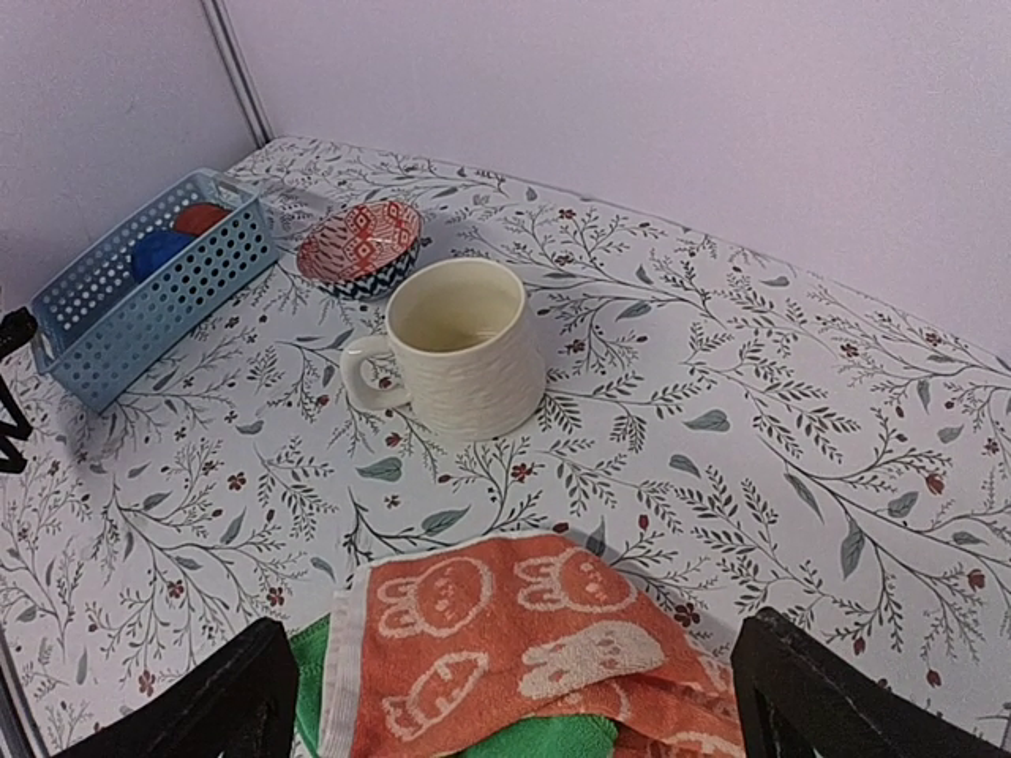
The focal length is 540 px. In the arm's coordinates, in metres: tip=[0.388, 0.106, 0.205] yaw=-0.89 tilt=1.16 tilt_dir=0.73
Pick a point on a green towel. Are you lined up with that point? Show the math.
Green towel: at (556, 735)
Where the gripper would land, going straight down: (555, 711)
Gap right in the picture: about 0.000 m
Gap up in the picture: about -0.011 m
Picture right, in the arm's axes = (cos(yaw), sin(yaw)) = (cos(-0.89), sin(-0.89)) = (0.629, -0.777)
Picture up, in the arm's axes = (-sin(yaw), cos(yaw)) = (0.777, 0.629)
Move = gap right * picture right + gap up * picture up = 0.000 * (0.629, -0.777) + (-0.011) * (0.777, 0.629) = (-0.009, -0.007) m
Target = tip + move = (0.388, 0.106) + (-0.009, -0.007) = (0.379, 0.099) m
Distance to move = sqrt((-0.009)^2 + (-0.007)^2) = 0.011 m
Lined up (within 0.02 m)? 0.011 < 0.02, so yes
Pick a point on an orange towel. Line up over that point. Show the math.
Orange towel: at (471, 638)
Where the gripper would land, going straight down: (555, 711)
Gap right in the picture: about -0.039 m
Gap up in the picture: about 0.039 m
Picture right, in the arm's axes = (cos(yaw), sin(yaw)) = (cos(-0.89), sin(-0.89)) = (0.629, -0.777)
Picture up, in the arm's axes = (-sin(yaw), cos(yaw)) = (0.777, 0.629)
Move = gap right * picture right + gap up * picture up = -0.039 * (0.629, -0.777) + 0.039 * (0.777, 0.629) = (0.006, 0.055) m
Target = tip + move = (0.388, 0.106) + (0.006, 0.055) = (0.394, 0.161) m
Distance to move = sqrt(0.006^2 + 0.055^2) = 0.055 m
Already lined up (within 0.02 m)? 0.055 >= 0.02, so no
